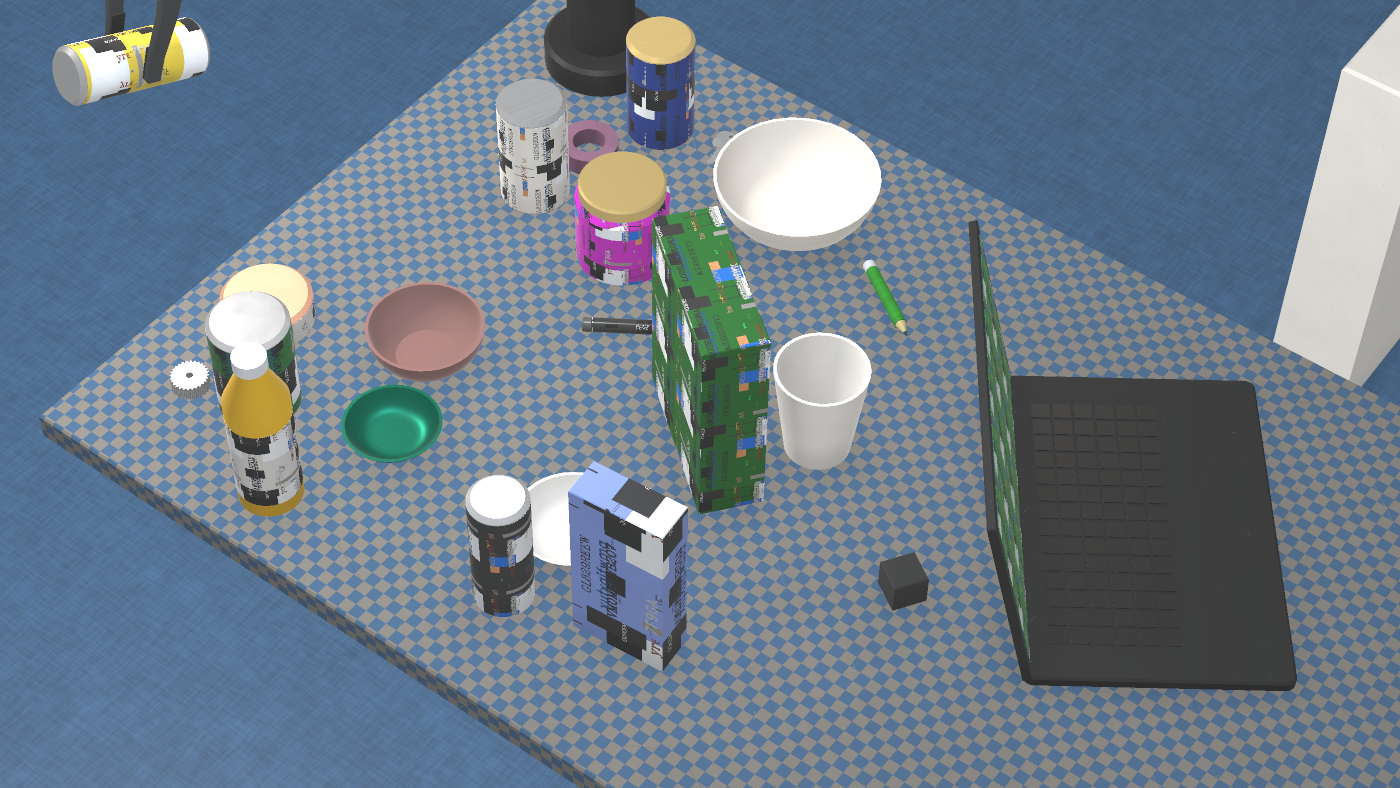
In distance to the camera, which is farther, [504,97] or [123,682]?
[123,682]

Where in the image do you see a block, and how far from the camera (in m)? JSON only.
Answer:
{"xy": [903, 581], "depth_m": 2.340}

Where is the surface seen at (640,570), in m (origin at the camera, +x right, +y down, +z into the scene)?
(-0.048, 0.141, 2.227)

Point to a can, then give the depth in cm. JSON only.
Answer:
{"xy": [125, 62], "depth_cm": 243.0}

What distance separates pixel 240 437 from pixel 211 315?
138 millimetres

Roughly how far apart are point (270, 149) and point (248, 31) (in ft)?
0.86

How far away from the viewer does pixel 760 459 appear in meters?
2.39

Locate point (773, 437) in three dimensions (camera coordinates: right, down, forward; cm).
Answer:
(6.5, 3.9, 248.2)

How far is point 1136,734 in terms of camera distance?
2280 mm

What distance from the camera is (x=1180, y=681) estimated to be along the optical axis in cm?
230.2

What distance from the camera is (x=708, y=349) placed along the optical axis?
226.9cm

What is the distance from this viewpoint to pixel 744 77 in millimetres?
2787

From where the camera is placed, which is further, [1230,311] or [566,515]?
[1230,311]

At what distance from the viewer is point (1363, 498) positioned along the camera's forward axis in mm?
2445

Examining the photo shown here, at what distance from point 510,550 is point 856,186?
585 mm

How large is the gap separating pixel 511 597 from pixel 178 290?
1.68 m

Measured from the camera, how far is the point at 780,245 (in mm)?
2585

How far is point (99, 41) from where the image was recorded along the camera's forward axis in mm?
2429

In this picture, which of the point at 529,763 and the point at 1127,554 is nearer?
the point at 1127,554
